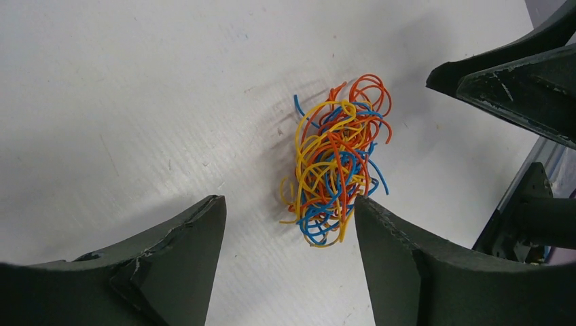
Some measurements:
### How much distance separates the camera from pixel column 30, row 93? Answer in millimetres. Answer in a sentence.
Pixel column 30, row 93 is at a depth of 140 millimetres.

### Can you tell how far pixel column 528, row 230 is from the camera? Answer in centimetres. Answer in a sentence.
The camera sees pixel column 528, row 230 at a depth of 36.9 centimetres.

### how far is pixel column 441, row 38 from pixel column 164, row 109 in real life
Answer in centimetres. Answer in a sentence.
The direct distance between pixel column 164, row 109 and pixel column 441, row 38 works out to 30.7 centimetres.

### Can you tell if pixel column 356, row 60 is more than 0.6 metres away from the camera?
nope

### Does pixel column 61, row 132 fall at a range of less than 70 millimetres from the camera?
nope

